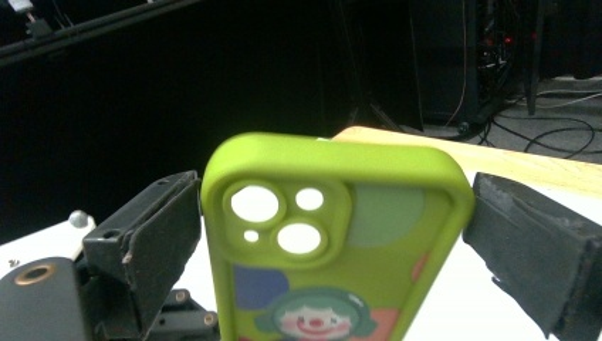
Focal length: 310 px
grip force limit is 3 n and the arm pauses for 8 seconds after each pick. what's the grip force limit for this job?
3 n

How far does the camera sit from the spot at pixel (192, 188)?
85 millimetres

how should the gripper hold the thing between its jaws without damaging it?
grip it gently by its side edges and keep the jaws off the camera lens area.

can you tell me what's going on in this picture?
a green phone case with a cartoon face on it is held upright between two dark gripper jaws over a white surface, with a dark background and some loose cables on the floor.

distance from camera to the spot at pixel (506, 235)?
74 millimetres

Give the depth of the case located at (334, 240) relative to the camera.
92 millimetres

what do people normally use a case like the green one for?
it's used to protect a phone from scratches and drops.

